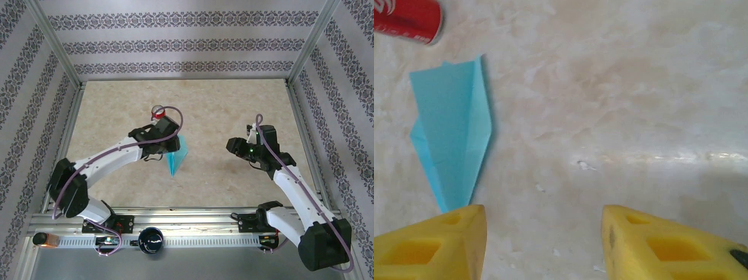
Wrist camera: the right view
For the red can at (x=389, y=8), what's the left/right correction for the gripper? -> 17.4 centimeters to the left
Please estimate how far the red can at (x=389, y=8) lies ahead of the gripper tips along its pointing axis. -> about 28.9 centimeters
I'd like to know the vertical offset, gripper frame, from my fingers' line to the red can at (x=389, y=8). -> 2.5 centimeters up
